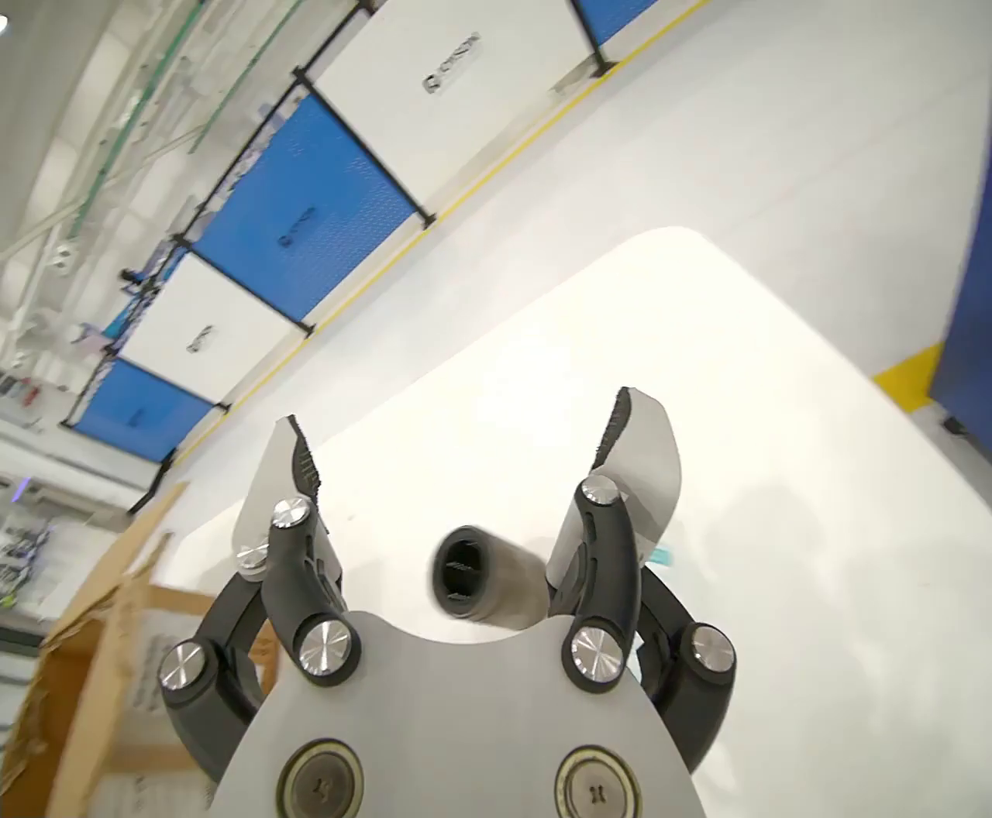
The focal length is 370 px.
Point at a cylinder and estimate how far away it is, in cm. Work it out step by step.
Position in the image: (483, 578)
Endpoints: (482, 622), (500, 539)
Apparent size = √((500 - 482)² + (622 - 539)²) = 85 px
Physical size ≈ 4.4 cm
Distance = focal length × physical size / apparent size = 370 × 4.4 / 85 = 19.2 cm
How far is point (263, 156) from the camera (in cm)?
229.5
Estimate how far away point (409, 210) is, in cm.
263.4
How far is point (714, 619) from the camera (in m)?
0.191
